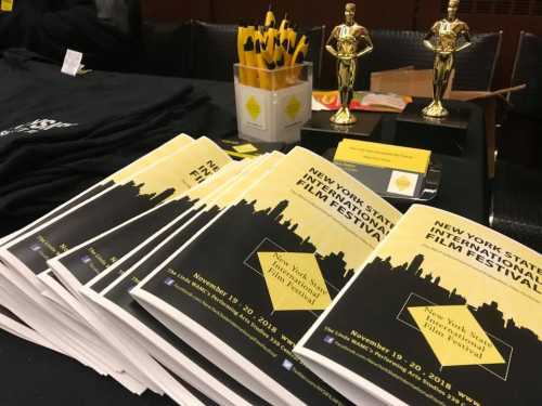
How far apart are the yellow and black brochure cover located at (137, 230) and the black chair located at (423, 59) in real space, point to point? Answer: My estimate is 56.0 in.
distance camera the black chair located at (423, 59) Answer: The black chair located at (423, 59) sits about 78.2 in away.
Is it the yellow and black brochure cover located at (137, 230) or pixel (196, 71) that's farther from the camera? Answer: Pixel (196, 71) is the farther one.
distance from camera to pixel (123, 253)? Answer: Its depth is about 27.8 in.
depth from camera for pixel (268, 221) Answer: Somewhere near 28.5 in.
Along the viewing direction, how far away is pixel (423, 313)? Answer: The camera is 25.5 in from pixel (423, 313).
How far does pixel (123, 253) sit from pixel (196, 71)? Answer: Best guess: 68.8 in.
